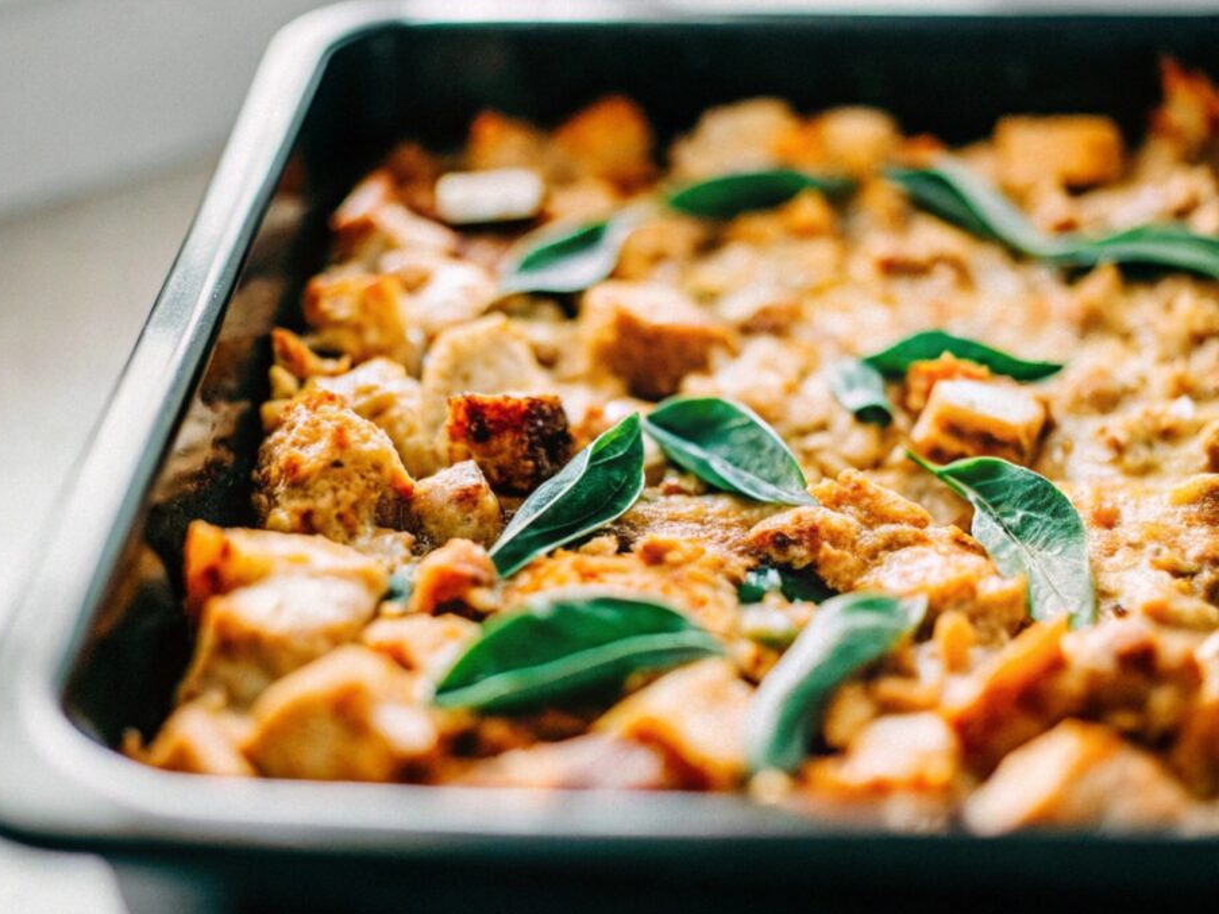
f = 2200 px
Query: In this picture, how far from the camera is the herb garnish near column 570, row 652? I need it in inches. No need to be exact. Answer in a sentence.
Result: Its depth is about 14 in.
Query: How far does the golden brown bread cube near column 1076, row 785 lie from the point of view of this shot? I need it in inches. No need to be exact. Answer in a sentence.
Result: I'd estimate 13 in.
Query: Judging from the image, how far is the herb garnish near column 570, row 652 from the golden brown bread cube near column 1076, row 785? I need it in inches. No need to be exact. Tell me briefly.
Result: Straight line: 3 in.
